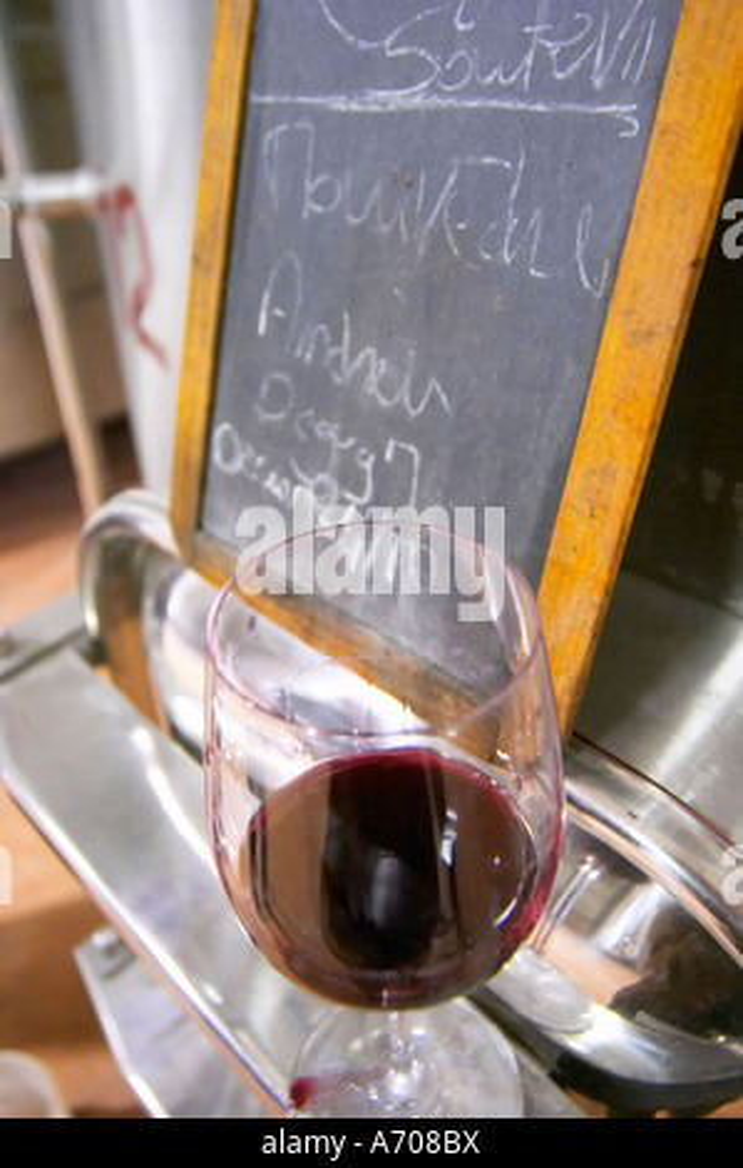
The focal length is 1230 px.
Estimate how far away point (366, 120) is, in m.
0.329
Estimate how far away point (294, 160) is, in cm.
34.7
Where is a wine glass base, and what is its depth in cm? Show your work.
Pixel: (406, 1067)
Edge pixels: (296, 1067), (518, 1067)
Span in the image = 518 - 296 = 222 px
Physical span ≈ 5.7 cm
Distance = focal length * physical span / span in the image = 1230 * 5.7 / 222 = 31.6 cm
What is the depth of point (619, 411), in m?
0.276
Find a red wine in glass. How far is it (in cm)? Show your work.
Pixel: (388, 878)
Edge pixels: (227, 883), (550, 876)
Span in the image = sqrt((550 - 227)^2 + (883 - 876)^2) = 323 px
Physical span ≈ 6.8 cm
Distance = focal length * physical span / span in the image = 1230 * 6.8 / 323 = 25.9 cm
